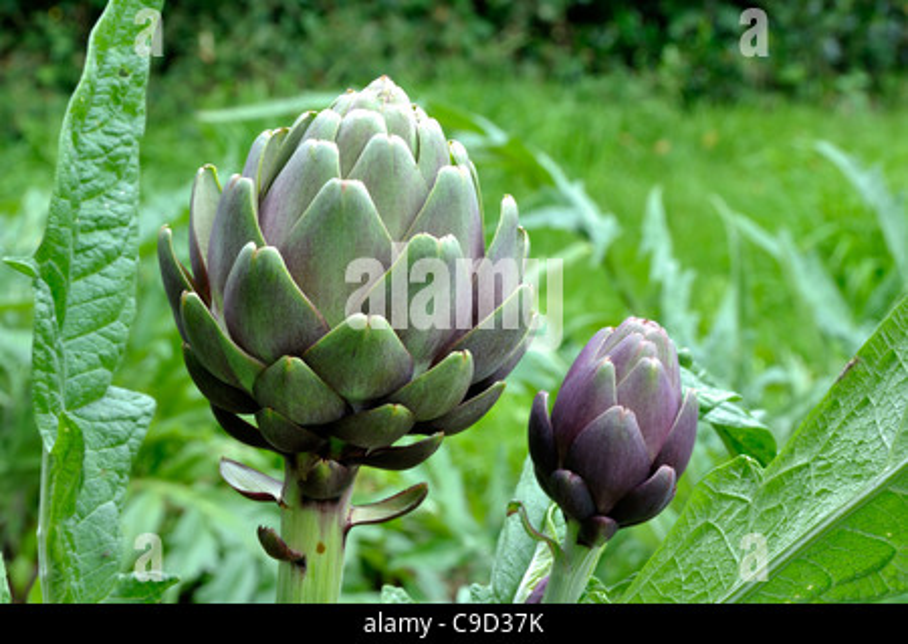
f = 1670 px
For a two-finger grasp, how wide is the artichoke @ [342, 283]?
3.9 inches
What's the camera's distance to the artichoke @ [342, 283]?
17.1 inches
